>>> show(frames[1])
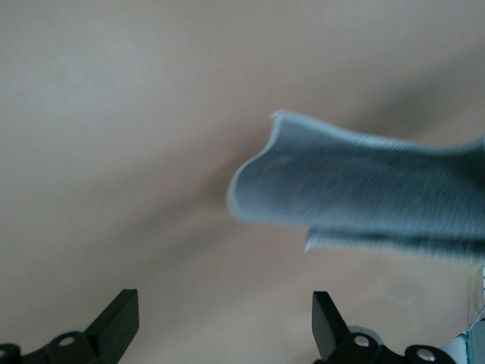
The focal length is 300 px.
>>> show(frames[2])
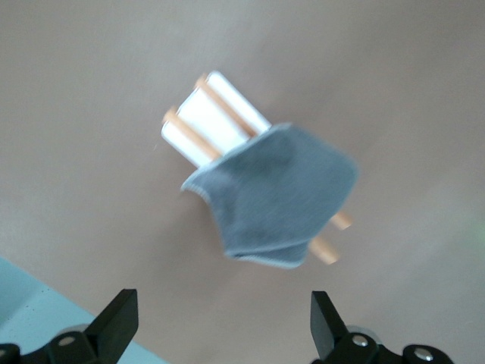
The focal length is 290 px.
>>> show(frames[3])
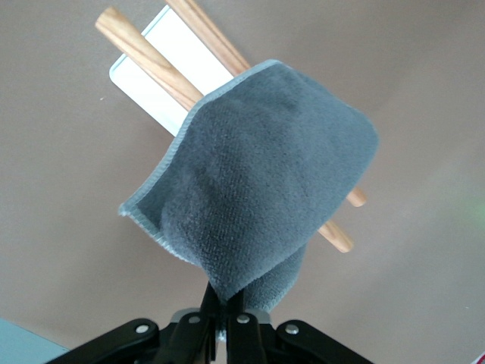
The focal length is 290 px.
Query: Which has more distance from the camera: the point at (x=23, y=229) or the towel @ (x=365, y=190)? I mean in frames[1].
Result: The point at (x=23, y=229).
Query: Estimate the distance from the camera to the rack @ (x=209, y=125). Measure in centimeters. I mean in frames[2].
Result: Approximately 38.8cm.
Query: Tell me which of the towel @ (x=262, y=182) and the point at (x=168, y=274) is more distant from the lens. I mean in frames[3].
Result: The point at (x=168, y=274).
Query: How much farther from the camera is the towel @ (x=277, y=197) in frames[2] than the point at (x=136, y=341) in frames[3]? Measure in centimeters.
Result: 19.0cm.
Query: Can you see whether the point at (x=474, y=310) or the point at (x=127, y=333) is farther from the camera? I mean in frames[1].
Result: The point at (x=474, y=310).
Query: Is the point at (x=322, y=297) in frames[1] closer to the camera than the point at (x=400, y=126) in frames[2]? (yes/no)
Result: Yes.
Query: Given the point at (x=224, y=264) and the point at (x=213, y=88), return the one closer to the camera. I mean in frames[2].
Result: The point at (x=213, y=88).
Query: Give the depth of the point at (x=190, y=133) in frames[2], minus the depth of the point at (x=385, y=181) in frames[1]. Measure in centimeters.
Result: 8.1cm.
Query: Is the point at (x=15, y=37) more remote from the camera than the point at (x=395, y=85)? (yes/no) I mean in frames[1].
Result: No.
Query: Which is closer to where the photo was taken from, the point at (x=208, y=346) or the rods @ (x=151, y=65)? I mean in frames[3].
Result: The point at (x=208, y=346).
